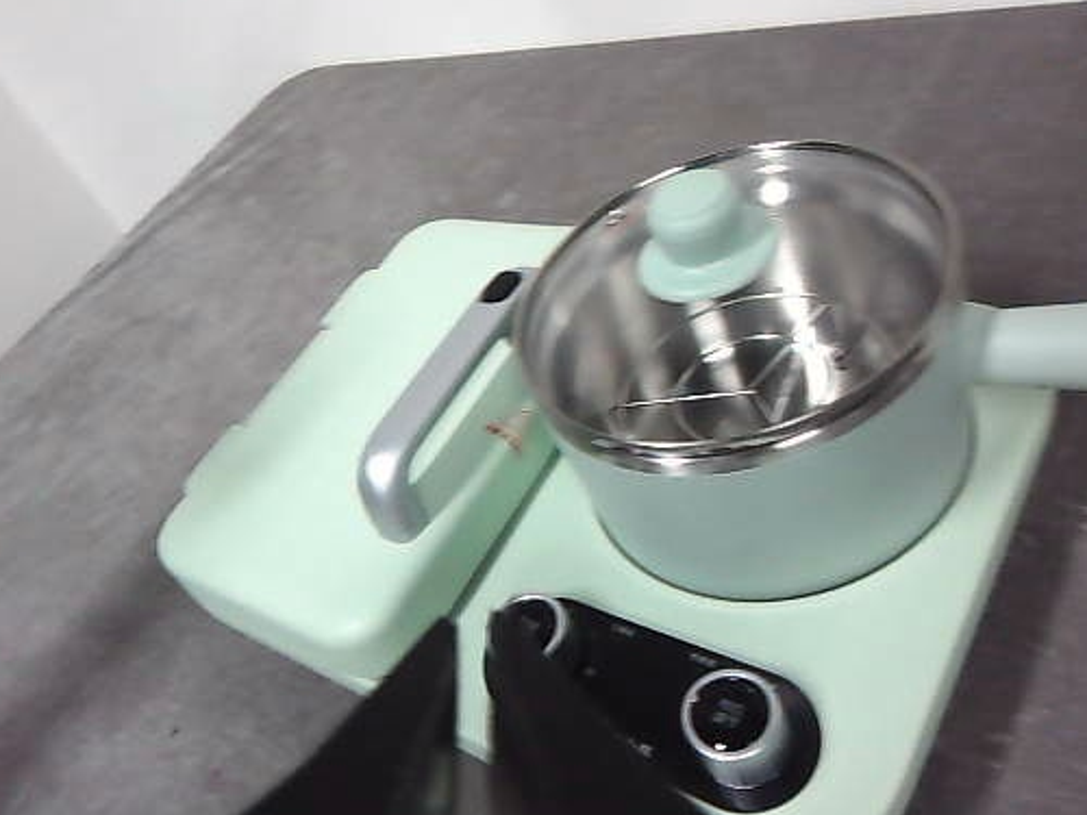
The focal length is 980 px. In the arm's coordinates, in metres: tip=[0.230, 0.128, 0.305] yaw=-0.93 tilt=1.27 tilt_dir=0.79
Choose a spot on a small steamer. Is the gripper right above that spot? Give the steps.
Small steamer: pixel (768, 385)
Spot straight below the gripper: below the image
Error right in the image ≈ 0.048 m
Error up in the image ≈ 0.228 m
Image right, in the arm's axes = (cos(yaw), sin(yaw)) = (cos(-0.93), sin(-0.93)) = (0.598, -0.802)
Image up, in the arm's axes = (-sin(yaw), cos(yaw)) = (0.802, 0.598)
Move = error right × image right + error up × image up = 0.048 × (0.598, -0.802) + 0.228 × (0.802, 0.598) = (0.212, 0.098) m
New position = tip + move = (0.230, 0.128) + (0.212, 0.098) = (0.442, 0.226) m
Length of the move = √(0.212² + 0.098²) = 0.234 m
Lined up (within 0.02 m)? 0.234 ≥ 0.02, so no
